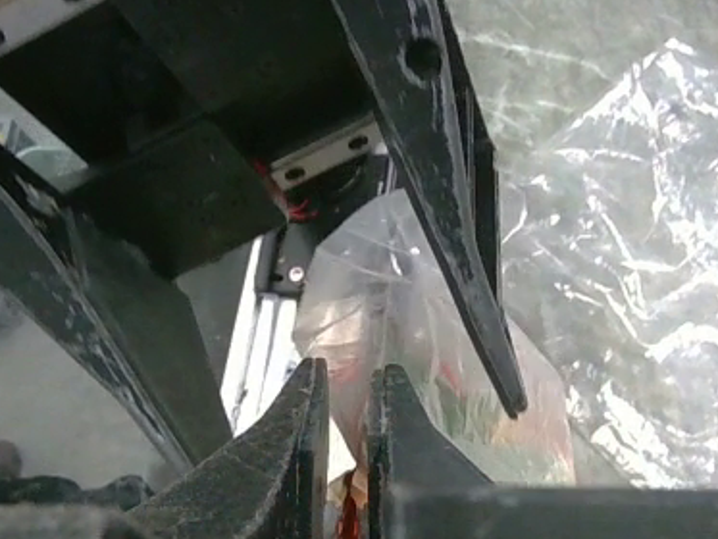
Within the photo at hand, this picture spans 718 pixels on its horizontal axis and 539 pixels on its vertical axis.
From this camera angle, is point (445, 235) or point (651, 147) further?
point (651, 147)

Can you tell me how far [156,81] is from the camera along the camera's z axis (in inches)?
7.11

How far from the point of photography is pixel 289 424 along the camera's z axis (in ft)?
0.345

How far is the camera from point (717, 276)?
46.0cm

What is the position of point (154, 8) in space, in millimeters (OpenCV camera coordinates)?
(-41, -52, 153)

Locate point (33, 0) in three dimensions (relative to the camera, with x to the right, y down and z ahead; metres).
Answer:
(-0.065, -0.054, 0.154)

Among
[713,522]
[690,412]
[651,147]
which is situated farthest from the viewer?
[651,147]

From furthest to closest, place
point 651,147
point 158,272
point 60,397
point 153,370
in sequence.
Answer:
point 60,397, point 651,147, point 158,272, point 153,370

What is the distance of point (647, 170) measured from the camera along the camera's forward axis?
501 mm

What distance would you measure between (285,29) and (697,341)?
367mm

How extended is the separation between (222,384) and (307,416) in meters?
0.409

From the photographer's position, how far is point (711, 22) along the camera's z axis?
551 millimetres

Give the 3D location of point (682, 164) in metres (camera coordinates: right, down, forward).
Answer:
(0.217, -0.070, 0.499)

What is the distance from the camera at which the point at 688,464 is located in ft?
1.372

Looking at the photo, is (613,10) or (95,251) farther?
(613,10)

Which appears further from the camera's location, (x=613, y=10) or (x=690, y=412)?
(x=613, y=10)

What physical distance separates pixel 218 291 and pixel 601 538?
0.528 meters

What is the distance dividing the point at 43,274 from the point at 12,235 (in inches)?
0.40

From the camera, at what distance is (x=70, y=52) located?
168mm

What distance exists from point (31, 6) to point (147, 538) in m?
0.149

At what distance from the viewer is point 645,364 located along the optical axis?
44.7 cm

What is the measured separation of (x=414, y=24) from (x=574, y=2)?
498mm

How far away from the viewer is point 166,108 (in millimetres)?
185
